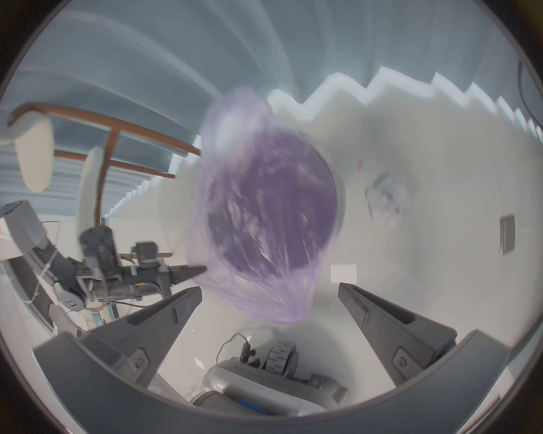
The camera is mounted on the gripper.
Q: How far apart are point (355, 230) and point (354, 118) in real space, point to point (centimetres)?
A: 33.3
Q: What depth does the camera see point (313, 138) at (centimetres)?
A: 41.3
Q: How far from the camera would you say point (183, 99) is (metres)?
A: 0.342
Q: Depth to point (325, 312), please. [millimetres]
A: 326
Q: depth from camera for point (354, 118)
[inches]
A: 14.1
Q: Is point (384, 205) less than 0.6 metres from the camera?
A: yes
